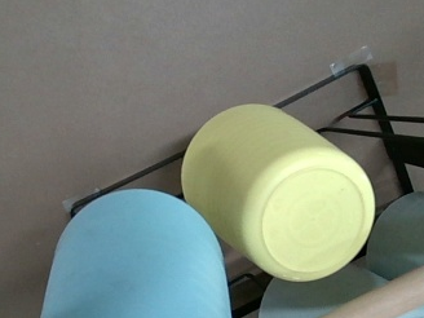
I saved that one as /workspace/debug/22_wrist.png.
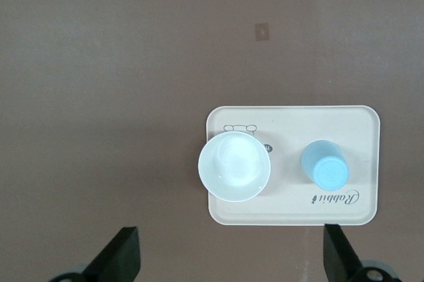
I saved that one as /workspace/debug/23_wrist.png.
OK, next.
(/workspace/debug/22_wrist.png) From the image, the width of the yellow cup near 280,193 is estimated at 6 cm.
